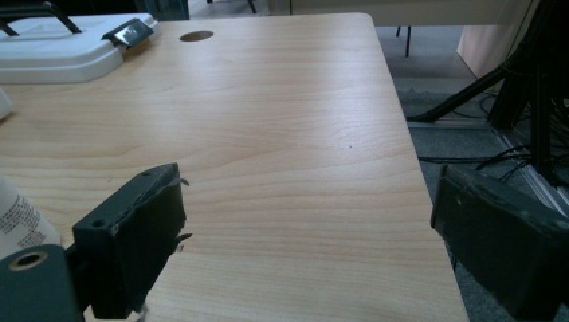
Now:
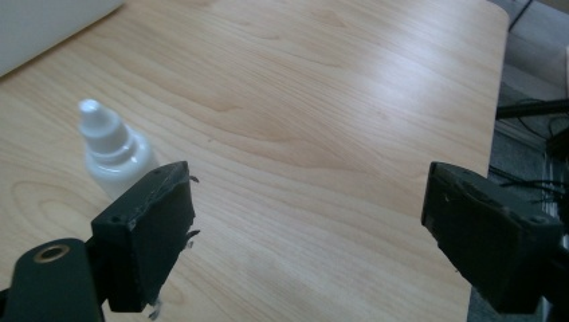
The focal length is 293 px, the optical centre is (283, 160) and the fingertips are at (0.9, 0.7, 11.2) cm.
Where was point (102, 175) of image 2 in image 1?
out of view
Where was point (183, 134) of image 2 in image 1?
[78, 186]
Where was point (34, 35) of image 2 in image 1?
out of view
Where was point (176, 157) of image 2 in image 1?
[71, 207]
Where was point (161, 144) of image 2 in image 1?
[54, 202]
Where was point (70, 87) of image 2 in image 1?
out of view
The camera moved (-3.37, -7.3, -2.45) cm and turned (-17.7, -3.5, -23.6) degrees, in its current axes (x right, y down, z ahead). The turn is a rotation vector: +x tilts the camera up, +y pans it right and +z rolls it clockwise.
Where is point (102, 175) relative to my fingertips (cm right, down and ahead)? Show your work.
Match in image 1: out of view, so can't triangulate
Depth by eye ≈ 13.2 cm
Right of the camera = (x - centre x) * depth / focal length = (102 - 283) * 13.2 / 293 = -8.2 cm
Down from the camera = (y - centre y) * depth / focal length = (175 - 160) * 13.2 / 293 = 0.7 cm
From the fingertips = (right, down, depth) - fingertips = (-8.2, 0.7, 13.2) - (0.9, 0.7, 11.2) = (-9.1, 0.0, 2.0) cm
Between the fingers? no
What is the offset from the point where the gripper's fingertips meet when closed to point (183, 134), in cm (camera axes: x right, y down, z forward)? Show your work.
Match in image 1: (78, 186)
Lens distortion: small
With the camera's turn undone = (78, 186) rotated by (17.7, 3.5, 23.6) degrees = (117, 14)
Parallax in y = 14 - 134 = -120 px
Pixels from centre = 14 - 160 = -146 px
Depth = (focal length * move down - pixels from centre * move ahead) / parallax = (293 * (-7.3) - (-146) * (-2.45)) / (-120) = (-2138.9 - 357.7) / (-120) = -2496.6 / (-120) = 20.8 cm
Right of the camera = (x - centre x) * depth / focal length = (183 - 283) * 20.8 / 293 = -7.1 cm
Down from the camera = (y - centre y) * depth / focal length = (134 - 160) * 20.8 / 293 = -1.8 cm
From the fingertips = (right, down, depth) - fingertips = (-7.1, -1.8, 20.8) - (0.9, 0.7, 11.2) = (-8.0, -2.5, 9.6) cm
Between the fingers? no
